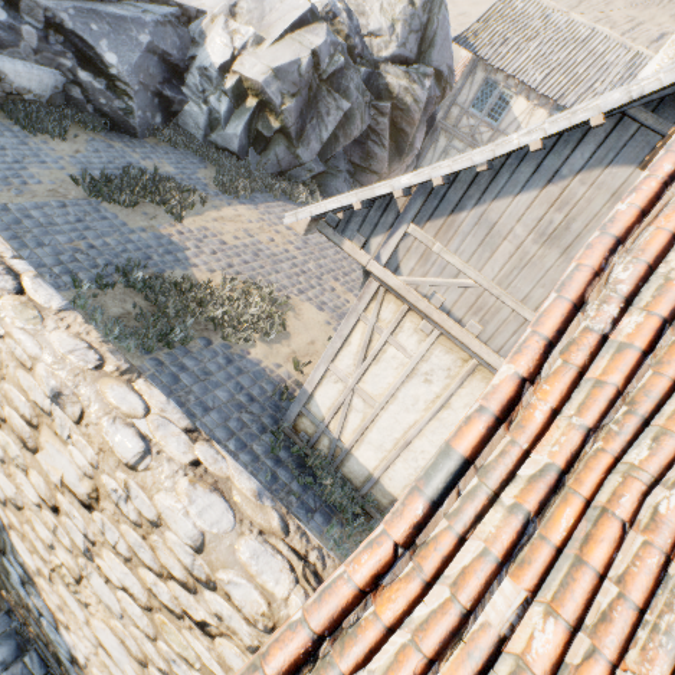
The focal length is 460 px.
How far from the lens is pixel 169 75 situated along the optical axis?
1295 centimetres

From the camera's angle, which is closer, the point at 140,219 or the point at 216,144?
the point at 140,219

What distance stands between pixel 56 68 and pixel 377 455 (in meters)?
11.4

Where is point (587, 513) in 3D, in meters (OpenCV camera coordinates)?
(1.04, 0.72, 1.94)

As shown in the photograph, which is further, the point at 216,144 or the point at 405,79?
the point at 405,79

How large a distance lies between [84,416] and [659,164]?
3268 mm

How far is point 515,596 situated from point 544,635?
0.15m

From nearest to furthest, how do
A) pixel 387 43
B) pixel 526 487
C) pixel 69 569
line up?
pixel 526 487 < pixel 69 569 < pixel 387 43

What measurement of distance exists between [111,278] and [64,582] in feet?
17.9

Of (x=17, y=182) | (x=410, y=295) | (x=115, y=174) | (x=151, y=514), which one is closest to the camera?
(x=151, y=514)

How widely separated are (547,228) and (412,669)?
11.9 feet

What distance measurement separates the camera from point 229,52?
1310 centimetres

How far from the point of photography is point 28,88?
10.2 m

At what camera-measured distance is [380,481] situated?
6.28 metres

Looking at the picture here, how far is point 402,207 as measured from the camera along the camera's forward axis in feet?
15.6

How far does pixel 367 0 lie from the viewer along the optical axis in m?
15.1

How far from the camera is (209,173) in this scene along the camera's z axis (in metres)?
12.4

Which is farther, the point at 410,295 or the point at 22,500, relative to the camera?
the point at 410,295

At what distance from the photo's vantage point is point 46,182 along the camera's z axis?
8.75 meters

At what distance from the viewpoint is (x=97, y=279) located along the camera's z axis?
7.32 metres

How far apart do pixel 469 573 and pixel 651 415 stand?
104cm

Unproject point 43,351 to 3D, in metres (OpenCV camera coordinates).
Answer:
(-1.63, 0.08, 2.56)

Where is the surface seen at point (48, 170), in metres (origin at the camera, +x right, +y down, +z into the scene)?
(-5.77, -3.34, 9.06)
